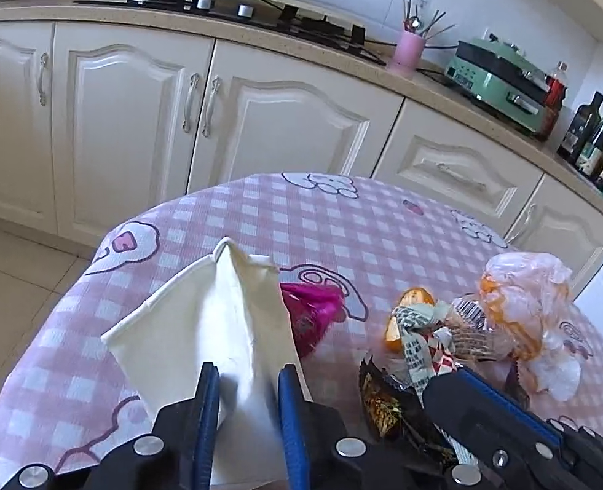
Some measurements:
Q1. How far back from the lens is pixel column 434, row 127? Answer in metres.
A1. Around 0.761 metres.

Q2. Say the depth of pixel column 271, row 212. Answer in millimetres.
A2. Around 298 millimetres.

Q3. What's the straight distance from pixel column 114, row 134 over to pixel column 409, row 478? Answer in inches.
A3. Around 36.9 inches.

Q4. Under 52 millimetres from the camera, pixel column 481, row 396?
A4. Nope.

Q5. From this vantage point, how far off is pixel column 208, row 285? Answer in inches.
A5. Around 5.3 inches.

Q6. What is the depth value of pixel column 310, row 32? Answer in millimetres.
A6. Around 877 millimetres.

